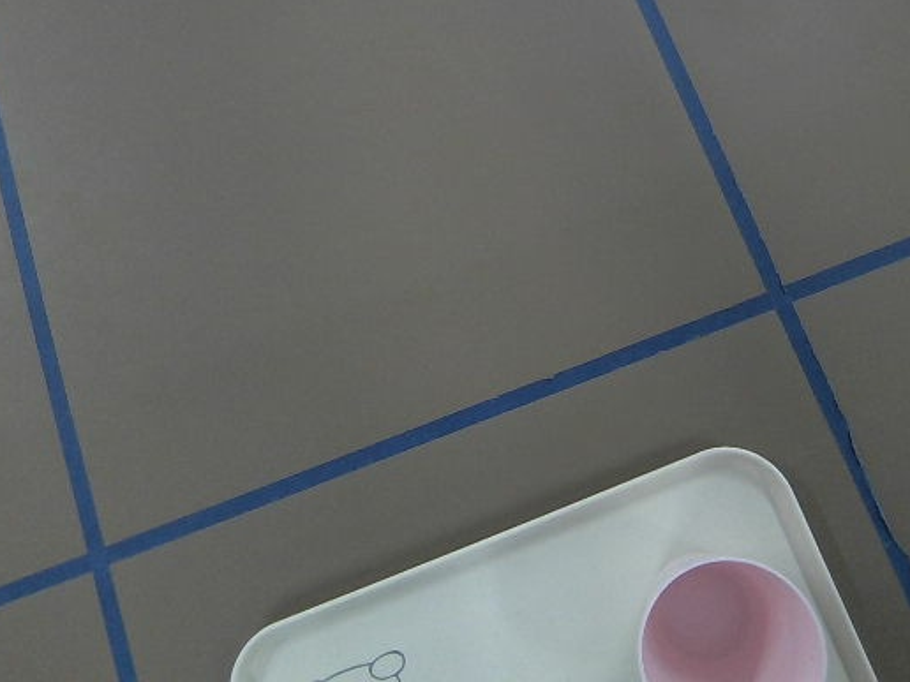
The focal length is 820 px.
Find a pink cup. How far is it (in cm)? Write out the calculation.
Position in the image: (725, 619)
Edges: (644, 620), (817, 620)
Apparent size = 817 - 644 = 173 px
Actual size: about 8.5 cm
Distance from the camera = focal length * actual size / apparent size = 820 * 8.5 / 173 = 40.3 cm
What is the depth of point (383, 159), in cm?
48.4
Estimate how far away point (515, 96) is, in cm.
48.6
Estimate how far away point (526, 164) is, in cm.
47.6
